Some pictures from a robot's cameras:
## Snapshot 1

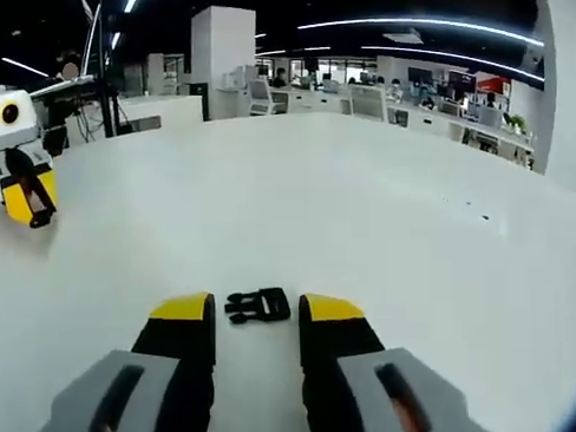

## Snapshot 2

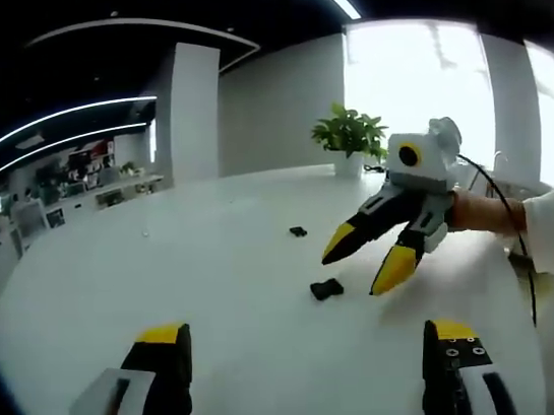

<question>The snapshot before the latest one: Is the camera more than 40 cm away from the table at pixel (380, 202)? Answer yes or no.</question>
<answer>no</answer>
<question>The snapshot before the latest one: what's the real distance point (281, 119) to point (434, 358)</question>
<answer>The distance separating point (281, 119) and point (434, 358) is roughly 71.4 cm.</answer>
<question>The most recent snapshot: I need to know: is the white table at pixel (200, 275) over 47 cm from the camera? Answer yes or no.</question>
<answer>no</answer>
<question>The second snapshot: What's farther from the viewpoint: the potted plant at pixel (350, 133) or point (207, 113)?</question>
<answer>Between the potted plant at pixel (350, 133) and point (207, 113), the one lying at greater depth is point (207, 113).</answer>
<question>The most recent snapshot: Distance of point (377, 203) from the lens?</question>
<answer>Along the camera's viewing axis, point (377, 203) is 22.8 cm out.</answer>
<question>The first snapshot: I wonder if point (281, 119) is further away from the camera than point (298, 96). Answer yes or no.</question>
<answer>no</answer>
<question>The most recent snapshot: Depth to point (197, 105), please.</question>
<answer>The distance between the lens and point (197, 105) is 253.5 cm.</answer>
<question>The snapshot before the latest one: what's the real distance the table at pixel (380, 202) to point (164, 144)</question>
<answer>A string stretched from the table at pixel (380, 202) to point (164, 144) would measure 40.4 cm.</answer>
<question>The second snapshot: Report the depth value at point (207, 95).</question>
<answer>In camera coordinates, point (207, 95) has a depth of 259.8 cm.</answer>
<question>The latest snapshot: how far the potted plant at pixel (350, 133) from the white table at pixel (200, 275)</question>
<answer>A string stretched from the potted plant at pixel (350, 133) to the white table at pixel (200, 275) would measure 88.2 cm.</answer>
